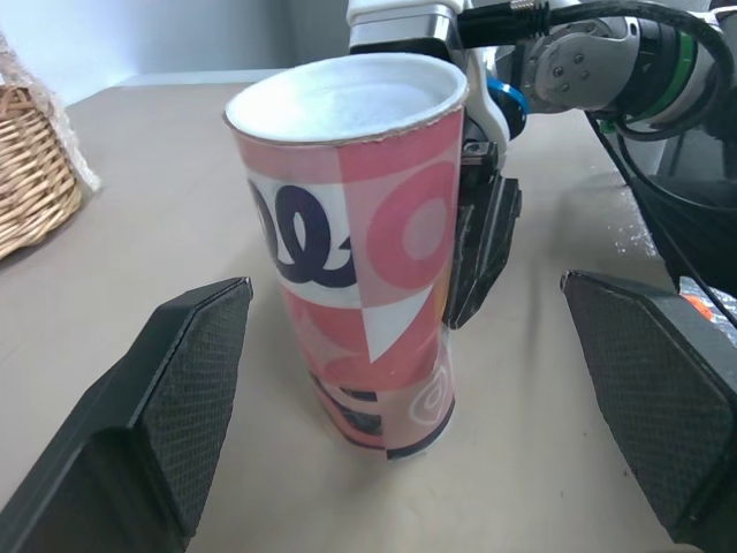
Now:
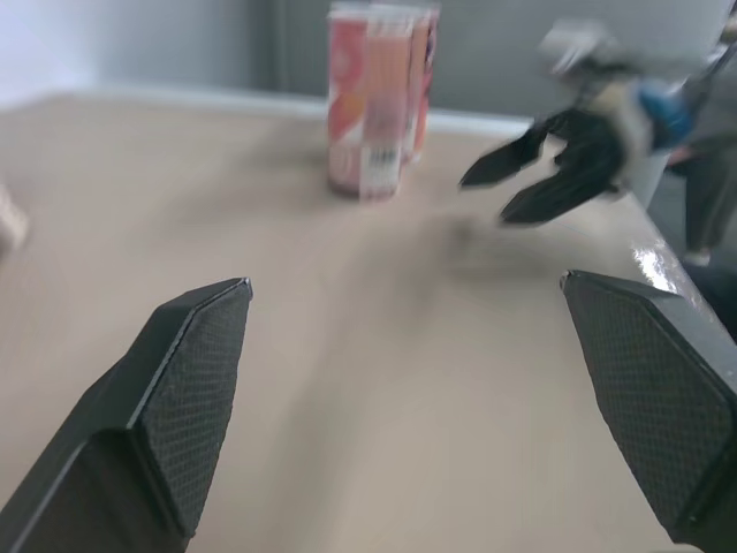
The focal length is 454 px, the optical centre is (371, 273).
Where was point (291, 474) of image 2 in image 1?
[291, 338]
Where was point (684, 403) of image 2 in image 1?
on the gripper
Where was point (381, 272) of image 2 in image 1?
hidden
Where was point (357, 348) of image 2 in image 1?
hidden
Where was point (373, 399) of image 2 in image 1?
hidden
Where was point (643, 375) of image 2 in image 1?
on the gripper
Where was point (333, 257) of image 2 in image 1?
hidden
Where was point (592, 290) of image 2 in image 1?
on the gripper
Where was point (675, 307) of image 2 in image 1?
on the gripper
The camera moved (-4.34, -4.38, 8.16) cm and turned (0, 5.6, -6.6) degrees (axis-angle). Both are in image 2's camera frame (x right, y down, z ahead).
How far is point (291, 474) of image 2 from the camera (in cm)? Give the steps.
In image 1: (291, 338)
Lens distortion: small
With the camera's turn undone = (291, 338) rotated by (0, -5.6, 6.6) degrees = (237, 327)
Parallax in y = 327 - 474 = -147 px
Pixels from centre = 327 - 273 = 54 px
Depth = (focal length * move down - pixels from centre * move ahead) / parallax = (454 * (-4.38) - 54 * 8.16) / (-147) = (-1988.52 - 440.64) / (-147) = -2429.16 / (-147) = 16.5 cm
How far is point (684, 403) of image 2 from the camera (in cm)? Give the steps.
In image 1: it moves with the camera, so can't triangulate
Estimated depth: about 6.3 cm
